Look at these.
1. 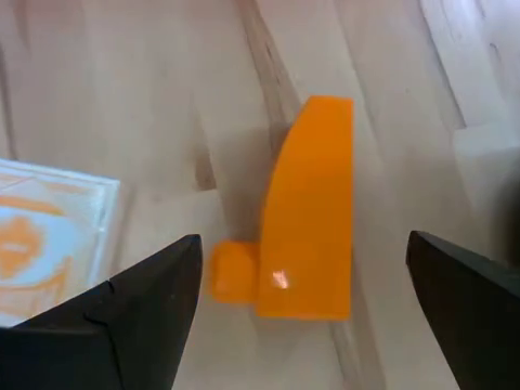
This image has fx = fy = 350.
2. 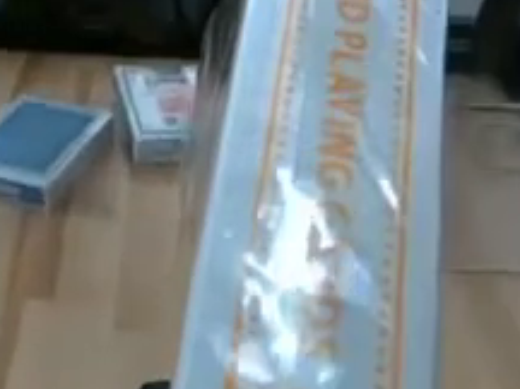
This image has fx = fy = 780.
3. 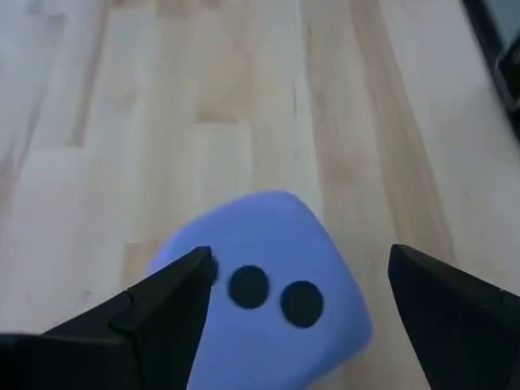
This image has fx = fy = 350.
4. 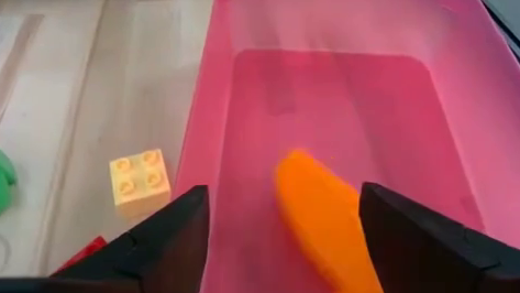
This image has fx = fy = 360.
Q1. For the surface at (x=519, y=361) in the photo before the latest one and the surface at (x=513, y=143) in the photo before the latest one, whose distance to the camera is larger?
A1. surface at (x=513, y=143) in the photo before the latest one

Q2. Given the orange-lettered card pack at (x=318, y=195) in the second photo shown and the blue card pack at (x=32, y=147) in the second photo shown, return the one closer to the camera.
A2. orange-lettered card pack

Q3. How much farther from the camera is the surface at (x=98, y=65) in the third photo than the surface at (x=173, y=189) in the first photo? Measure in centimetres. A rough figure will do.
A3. 14

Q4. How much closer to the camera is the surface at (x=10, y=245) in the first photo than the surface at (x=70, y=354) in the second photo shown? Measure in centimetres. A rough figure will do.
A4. 20

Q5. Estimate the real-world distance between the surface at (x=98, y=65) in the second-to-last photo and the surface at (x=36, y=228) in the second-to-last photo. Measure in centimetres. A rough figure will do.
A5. 15

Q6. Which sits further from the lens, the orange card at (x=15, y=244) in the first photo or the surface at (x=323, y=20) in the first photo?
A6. surface at (x=323, y=20) in the first photo

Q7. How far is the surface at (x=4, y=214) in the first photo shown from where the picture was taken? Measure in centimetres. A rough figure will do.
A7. 15

